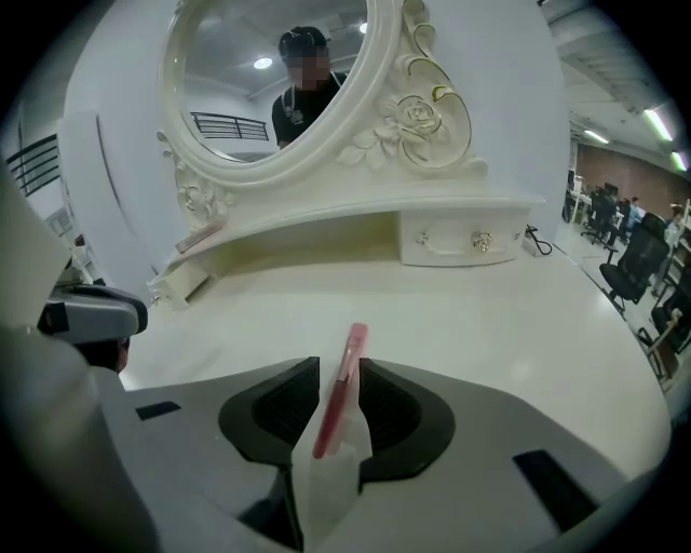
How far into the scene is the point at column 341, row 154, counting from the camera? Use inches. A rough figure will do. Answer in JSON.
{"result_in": 9}

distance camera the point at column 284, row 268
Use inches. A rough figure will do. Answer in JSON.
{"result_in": 11}

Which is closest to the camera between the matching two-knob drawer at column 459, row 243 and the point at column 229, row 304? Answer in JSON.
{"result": "matching two-knob drawer at column 459, row 243"}

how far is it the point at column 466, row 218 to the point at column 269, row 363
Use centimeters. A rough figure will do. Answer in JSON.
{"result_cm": 25}

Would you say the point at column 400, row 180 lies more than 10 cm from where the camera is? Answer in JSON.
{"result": true}

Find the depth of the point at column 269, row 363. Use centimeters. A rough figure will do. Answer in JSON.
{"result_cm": 14}

